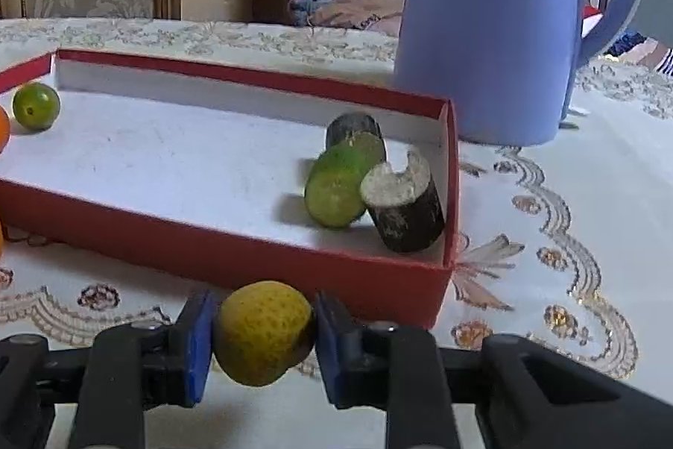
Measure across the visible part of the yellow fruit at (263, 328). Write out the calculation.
Real span ≈ 2.6 cm
Endpoints: (260, 387), (266, 281)
Span in the image = √((266 − 260)² + (387 − 281)²) = 106 px
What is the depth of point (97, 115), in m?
0.396
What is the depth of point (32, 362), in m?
0.081
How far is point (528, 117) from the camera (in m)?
0.388
